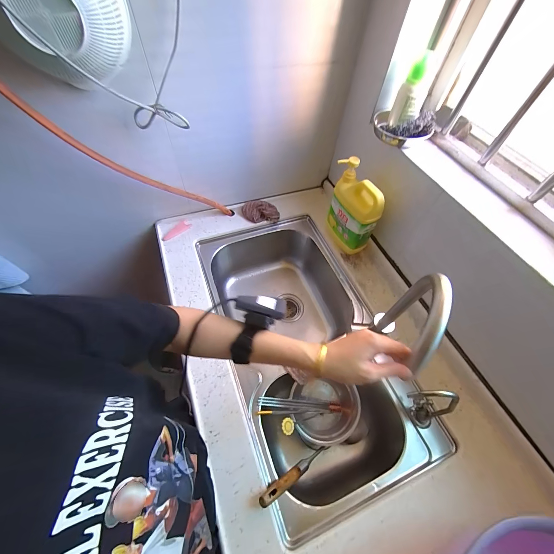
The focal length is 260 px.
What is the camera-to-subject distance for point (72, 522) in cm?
17.2

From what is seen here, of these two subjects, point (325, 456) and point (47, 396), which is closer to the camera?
point (47, 396)

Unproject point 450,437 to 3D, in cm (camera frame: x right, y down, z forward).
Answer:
(36.7, 34.0, 54.9)

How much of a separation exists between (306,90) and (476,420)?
0.874 metres

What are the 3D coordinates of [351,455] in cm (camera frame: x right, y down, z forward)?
(19.2, 45.7, 66.4)

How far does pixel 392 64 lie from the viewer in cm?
55.3

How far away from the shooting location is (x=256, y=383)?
1.969 ft

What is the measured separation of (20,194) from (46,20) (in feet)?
1.283

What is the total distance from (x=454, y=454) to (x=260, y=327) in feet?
1.685

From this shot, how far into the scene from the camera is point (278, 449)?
2.215 ft

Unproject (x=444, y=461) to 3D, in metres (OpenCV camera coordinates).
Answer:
(0.336, 0.371, 0.521)

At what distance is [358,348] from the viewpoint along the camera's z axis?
1.059 feet

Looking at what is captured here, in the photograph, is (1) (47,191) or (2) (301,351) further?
(1) (47,191)

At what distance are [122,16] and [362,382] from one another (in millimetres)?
675

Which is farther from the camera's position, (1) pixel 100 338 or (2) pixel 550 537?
(2) pixel 550 537

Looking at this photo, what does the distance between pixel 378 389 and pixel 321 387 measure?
0.209 meters

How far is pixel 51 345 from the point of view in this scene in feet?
0.714

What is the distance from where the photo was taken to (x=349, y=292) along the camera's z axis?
0.770m

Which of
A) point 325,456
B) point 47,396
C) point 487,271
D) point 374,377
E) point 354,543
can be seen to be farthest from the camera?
point 325,456

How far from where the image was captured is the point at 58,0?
1.156 feet

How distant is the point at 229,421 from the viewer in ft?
1.749

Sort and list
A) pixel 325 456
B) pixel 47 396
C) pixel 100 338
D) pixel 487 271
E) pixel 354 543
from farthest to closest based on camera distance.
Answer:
pixel 325 456, pixel 487 271, pixel 354 543, pixel 100 338, pixel 47 396

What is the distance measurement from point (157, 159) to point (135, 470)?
0.688m
